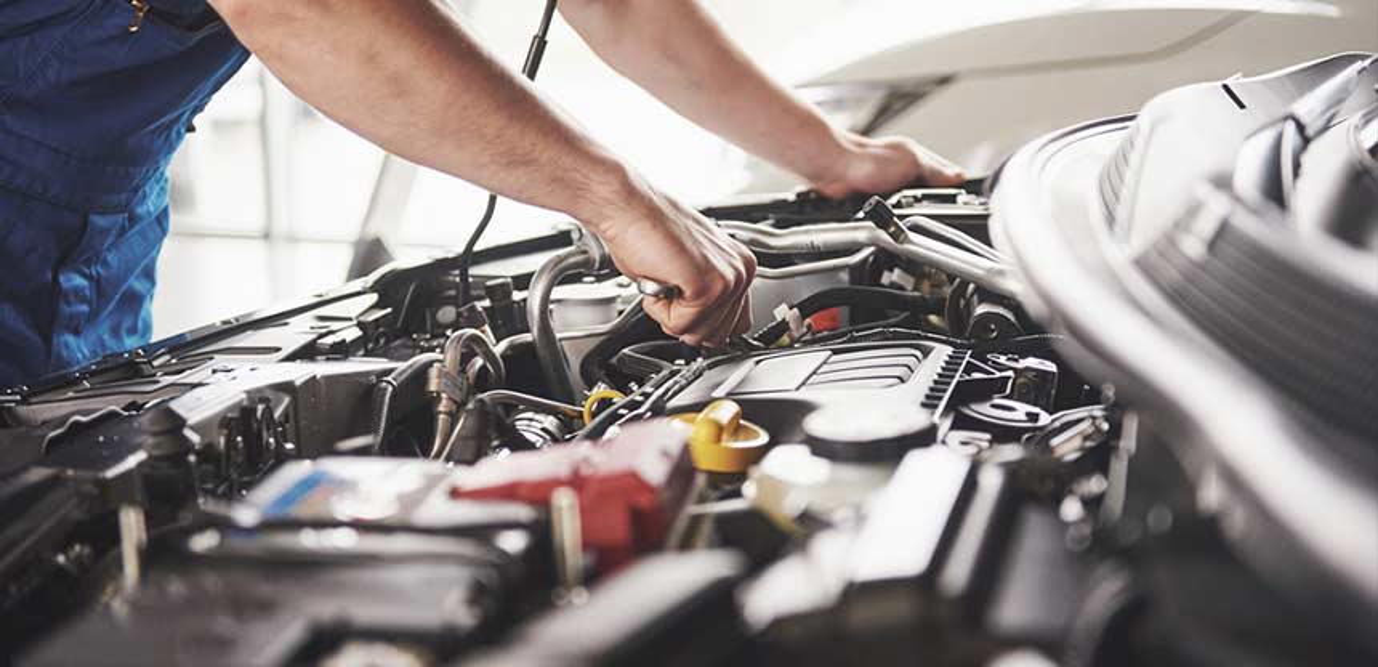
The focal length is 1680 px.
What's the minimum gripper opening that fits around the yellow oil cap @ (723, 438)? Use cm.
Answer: ~6.0 centimeters
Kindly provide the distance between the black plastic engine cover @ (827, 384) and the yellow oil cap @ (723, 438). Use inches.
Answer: ~8.5 inches
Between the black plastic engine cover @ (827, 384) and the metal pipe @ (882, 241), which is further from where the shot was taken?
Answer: the metal pipe
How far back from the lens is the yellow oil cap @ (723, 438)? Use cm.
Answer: ~139.1 centimeters
